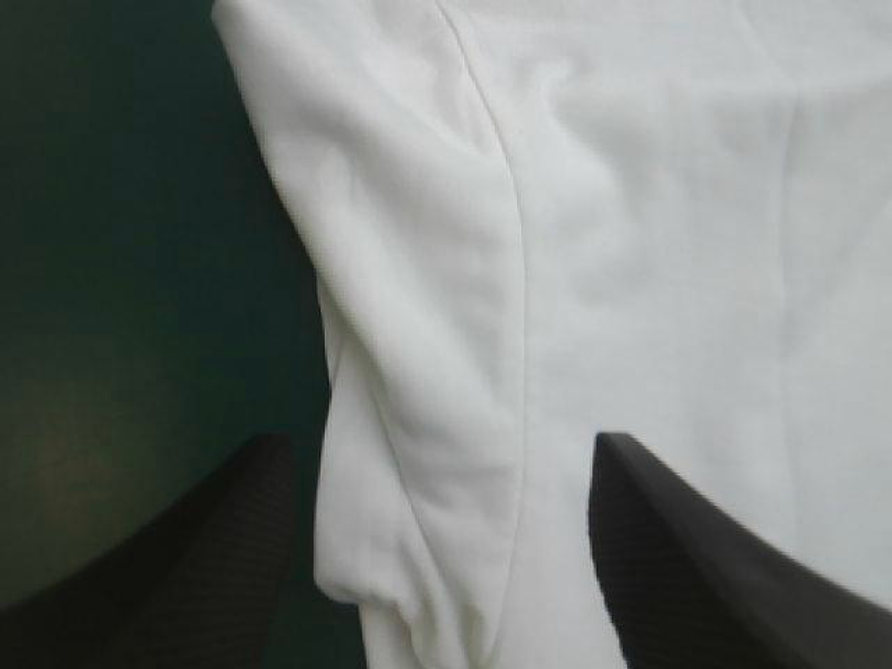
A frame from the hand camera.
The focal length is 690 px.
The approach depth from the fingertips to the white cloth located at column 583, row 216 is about 10 cm.
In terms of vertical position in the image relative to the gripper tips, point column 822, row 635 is further down.
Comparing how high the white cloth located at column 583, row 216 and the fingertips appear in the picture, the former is higher.
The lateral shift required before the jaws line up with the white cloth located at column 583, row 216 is 4 cm to the right.
